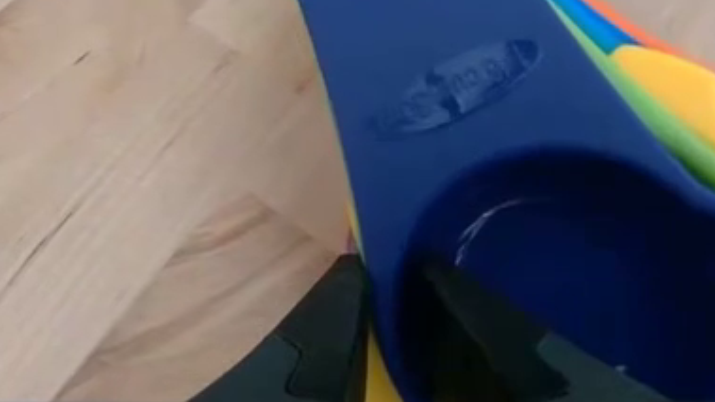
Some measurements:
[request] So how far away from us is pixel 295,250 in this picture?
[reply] 0.166m
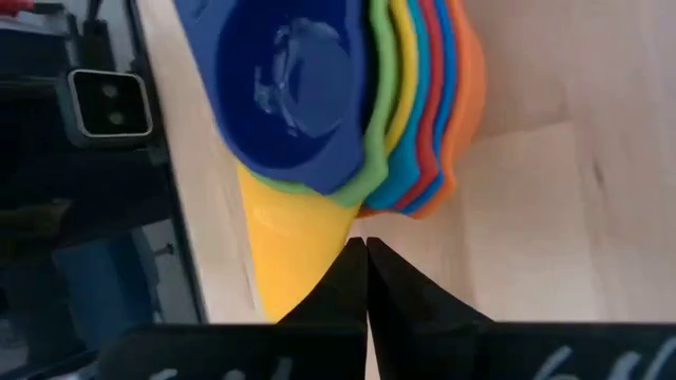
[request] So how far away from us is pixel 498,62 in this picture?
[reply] 0.126m
